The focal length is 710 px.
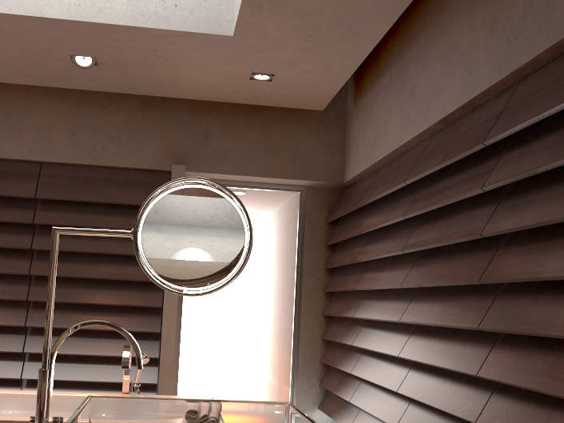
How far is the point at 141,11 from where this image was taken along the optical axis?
156 inches

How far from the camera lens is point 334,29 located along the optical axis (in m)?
3.88

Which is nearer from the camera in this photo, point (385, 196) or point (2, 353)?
point (385, 196)

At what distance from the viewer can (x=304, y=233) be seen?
582 cm

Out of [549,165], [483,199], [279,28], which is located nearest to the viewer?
[549,165]

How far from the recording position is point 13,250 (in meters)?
5.21

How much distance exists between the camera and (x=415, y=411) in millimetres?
3652

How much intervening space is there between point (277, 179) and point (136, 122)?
3.87 feet

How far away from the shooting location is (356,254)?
492 centimetres

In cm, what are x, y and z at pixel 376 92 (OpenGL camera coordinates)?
(65, 81, -491)

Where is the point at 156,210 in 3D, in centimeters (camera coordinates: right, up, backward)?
(-19, 0, -107)

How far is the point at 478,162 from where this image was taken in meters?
3.22

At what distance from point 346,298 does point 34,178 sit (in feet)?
8.21

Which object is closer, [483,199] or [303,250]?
[483,199]

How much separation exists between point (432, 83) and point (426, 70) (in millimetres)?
145

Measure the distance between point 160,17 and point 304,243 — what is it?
95.6 inches

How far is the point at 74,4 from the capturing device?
154 inches

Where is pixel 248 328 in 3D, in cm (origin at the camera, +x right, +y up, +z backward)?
(-27, -94, -568)

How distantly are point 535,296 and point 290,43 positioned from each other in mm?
2158

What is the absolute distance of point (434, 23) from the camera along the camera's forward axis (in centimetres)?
389

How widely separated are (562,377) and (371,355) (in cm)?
232

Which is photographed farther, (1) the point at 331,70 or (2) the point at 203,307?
(2) the point at 203,307

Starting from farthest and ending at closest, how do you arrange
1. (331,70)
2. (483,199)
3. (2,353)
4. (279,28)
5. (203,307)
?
(203,307)
(2,353)
(331,70)
(279,28)
(483,199)
